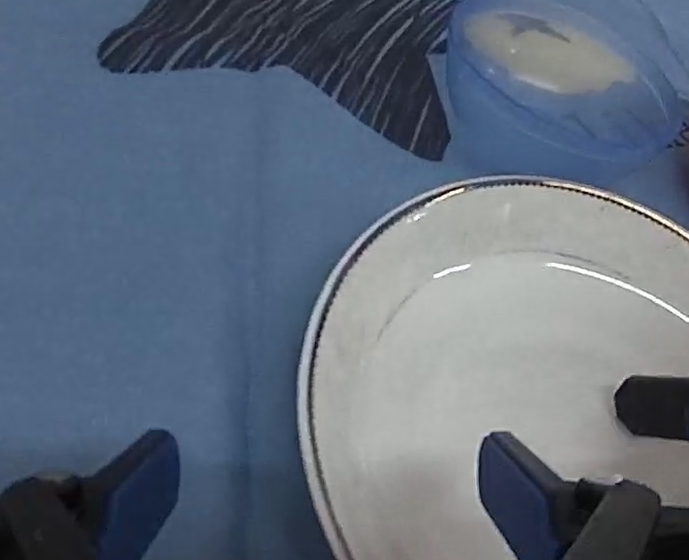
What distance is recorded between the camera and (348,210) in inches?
9.84

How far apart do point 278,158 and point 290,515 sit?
5.26 inches

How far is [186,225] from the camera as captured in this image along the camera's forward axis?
23.1 centimetres

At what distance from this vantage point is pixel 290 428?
19.3 cm

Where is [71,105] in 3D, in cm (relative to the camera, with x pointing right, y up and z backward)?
(-10.5, 6.7, -25.5)

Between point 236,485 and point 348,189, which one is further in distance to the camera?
point 348,189

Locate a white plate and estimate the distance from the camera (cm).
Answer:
(531, 363), 21.4 cm

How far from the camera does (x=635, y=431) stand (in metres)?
0.201

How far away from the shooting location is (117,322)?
20.2 cm

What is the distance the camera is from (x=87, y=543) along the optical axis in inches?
3.13

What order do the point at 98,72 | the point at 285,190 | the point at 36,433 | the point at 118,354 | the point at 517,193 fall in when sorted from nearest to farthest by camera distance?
the point at 36,433 → the point at 118,354 → the point at 517,193 → the point at 285,190 → the point at 98,72

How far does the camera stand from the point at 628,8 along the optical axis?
0.428 meters

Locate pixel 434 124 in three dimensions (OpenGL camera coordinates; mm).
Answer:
(38, 65, -293)

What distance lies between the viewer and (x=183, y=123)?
0.261m

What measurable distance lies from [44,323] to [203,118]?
0.106 m

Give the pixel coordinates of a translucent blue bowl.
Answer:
(562, 96)

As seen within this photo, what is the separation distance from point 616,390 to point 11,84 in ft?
0.817

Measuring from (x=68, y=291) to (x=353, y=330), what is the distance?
87 millimetres

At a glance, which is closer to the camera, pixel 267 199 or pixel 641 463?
pixel 641 463
